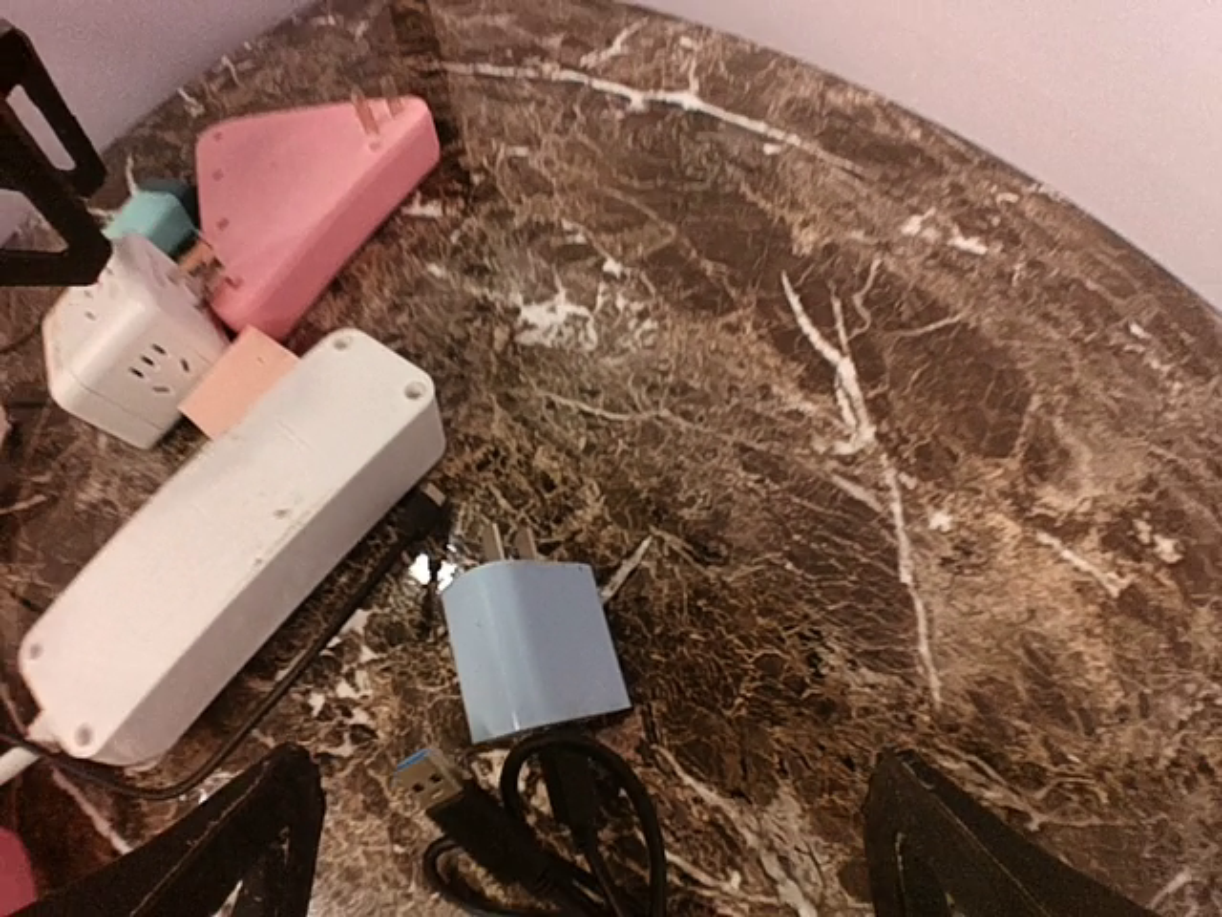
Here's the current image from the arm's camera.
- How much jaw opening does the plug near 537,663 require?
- I'd say 4.0 centimeters.
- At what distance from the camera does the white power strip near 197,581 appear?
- It's 15.9 centimeters away.
